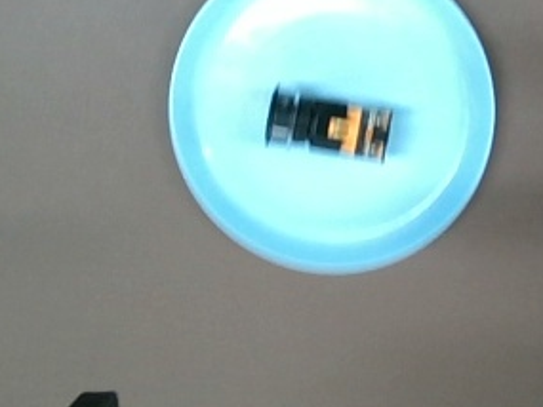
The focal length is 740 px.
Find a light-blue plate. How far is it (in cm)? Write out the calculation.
Pixel: (345, 23)
Opposite edges: (170, 109), (494, 109)
Apparent size = 494 - 170 = 324 px
Real size: about 18.5 cm
Depth = focal length * real size / apparent size = 740 * 18.5 / 324 = 42.3 cm
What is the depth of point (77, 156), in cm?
45.0
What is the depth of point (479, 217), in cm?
44.3
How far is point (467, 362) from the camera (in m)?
0.460
